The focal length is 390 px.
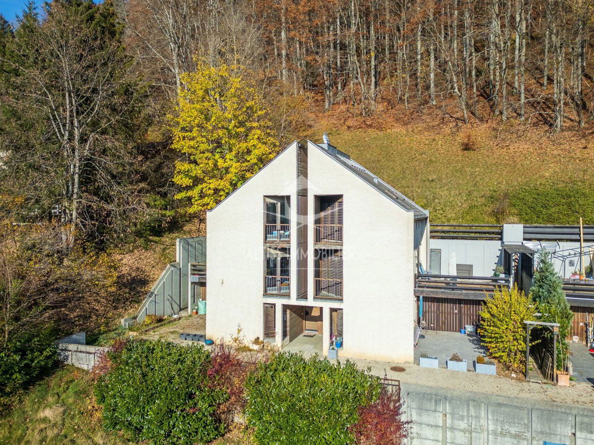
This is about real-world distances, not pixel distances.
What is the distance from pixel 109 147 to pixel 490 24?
3322 centimetres

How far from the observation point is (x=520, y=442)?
35.7 feet

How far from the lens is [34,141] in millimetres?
20644

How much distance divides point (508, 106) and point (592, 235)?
52.7ft

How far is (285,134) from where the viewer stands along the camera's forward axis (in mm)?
30585

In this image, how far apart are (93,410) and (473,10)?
1639 inches

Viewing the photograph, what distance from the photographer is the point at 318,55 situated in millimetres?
43770

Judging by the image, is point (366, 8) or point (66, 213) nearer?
point (66, 213)

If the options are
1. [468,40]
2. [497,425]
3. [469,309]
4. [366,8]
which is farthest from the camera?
[366,8]

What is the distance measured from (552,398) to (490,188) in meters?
19.5

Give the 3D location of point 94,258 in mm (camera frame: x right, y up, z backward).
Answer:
(-10733, -1896, -20782)

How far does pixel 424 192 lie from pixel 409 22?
19.6m

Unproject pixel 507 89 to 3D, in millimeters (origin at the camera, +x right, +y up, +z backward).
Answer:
(19374, 12264, -35857)

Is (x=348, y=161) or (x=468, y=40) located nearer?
(x=348, y=161)

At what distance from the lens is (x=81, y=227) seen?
68.2 ft

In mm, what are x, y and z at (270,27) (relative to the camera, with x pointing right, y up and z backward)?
(-2936, 21994, -43958)

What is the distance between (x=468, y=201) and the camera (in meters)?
27.9

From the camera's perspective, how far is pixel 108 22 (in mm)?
25840

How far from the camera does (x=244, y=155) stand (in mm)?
24067

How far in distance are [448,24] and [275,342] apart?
1385 inches

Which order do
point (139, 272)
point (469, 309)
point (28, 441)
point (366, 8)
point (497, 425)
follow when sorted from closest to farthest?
point (497, 425), point (28, 441), point (469, 309), point (139, 272), point (366, 8)

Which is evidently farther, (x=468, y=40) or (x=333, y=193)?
(x=468, y=40)

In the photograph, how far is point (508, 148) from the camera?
3118 cm
